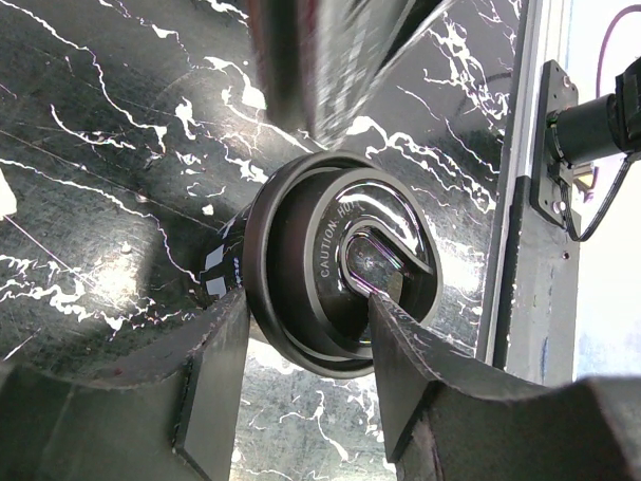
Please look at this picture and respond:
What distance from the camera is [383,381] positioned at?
11.8cm

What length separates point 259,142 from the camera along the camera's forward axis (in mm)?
258

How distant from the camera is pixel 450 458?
0.063 meters

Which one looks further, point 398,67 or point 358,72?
point 398,67

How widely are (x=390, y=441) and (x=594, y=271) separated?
0.500m

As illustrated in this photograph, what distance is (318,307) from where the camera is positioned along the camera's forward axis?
5.32 inches

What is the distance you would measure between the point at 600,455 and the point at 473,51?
1.480 ft

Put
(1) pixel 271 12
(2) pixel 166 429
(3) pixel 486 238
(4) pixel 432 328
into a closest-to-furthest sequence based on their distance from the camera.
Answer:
(2) pixel 166 429 → (1) pixel 271 12 → (4) pixel 432 328 → (3) pixel 486 238

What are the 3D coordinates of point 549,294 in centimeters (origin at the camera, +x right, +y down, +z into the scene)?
(24.0, 5.7, 43.0)

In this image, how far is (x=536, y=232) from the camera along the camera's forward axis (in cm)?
43.4

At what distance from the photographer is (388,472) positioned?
28.1 centimetres

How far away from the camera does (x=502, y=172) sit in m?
0.416

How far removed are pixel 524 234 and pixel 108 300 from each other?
0.384m

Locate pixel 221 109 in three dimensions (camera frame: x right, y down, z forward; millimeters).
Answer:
(-59, -78, 246)

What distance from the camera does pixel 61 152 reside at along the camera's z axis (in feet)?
0.638

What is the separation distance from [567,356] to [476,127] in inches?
10.24

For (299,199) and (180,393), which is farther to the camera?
(299,199)

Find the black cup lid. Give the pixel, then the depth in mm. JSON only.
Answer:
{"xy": [341, 277], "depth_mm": 146}
